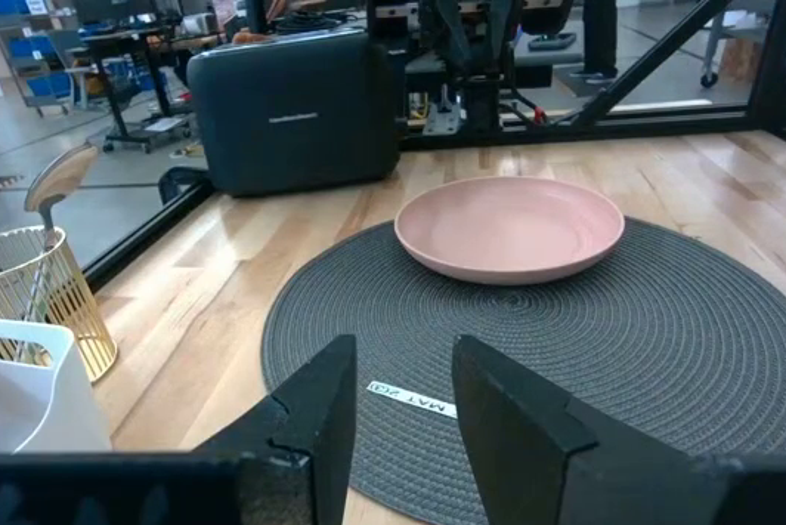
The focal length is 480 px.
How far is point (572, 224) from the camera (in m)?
0.44
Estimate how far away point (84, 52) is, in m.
3.88
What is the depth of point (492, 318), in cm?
34.8
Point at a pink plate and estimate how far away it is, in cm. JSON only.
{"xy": [494, 229], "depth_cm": 45.2}
